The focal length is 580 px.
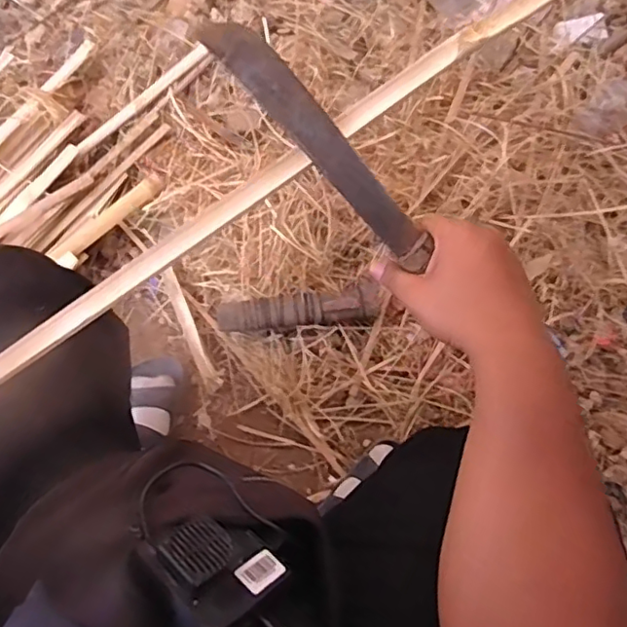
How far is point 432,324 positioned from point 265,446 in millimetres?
474

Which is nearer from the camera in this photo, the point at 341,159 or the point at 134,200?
the point at 341,159

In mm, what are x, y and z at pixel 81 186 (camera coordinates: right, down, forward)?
(-364, -199, 899)

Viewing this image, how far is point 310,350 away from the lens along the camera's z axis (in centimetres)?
84.4

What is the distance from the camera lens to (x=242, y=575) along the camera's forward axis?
1.213 ft

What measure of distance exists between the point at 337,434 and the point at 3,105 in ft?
2.535

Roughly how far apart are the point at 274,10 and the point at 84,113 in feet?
1.257

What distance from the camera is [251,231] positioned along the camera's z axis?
860mm

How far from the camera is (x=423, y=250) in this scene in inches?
17.29

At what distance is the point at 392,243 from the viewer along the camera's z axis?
0.446 m

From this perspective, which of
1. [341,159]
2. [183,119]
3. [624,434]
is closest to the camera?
[341,159]

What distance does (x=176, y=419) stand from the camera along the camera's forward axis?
0.843m

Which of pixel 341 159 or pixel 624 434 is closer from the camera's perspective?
pixel 341 159

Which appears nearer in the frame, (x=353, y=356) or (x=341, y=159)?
(x=341, y=159)

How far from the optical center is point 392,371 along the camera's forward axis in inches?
33.78

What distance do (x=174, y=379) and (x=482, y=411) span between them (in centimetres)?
55.7

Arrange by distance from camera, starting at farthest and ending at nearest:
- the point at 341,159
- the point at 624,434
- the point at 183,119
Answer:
the point at 183,119 > the point at 624,434 > the point at 341,159

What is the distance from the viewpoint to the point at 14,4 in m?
1.040

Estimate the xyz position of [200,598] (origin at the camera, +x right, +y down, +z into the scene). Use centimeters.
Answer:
(-6.9, 17.2, 35.1)

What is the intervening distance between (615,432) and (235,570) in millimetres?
676

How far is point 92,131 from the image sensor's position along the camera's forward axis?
95.7 cm

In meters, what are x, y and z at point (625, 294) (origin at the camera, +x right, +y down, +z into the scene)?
(0.460, -0.029, 0.869)

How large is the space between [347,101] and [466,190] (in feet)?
0.822
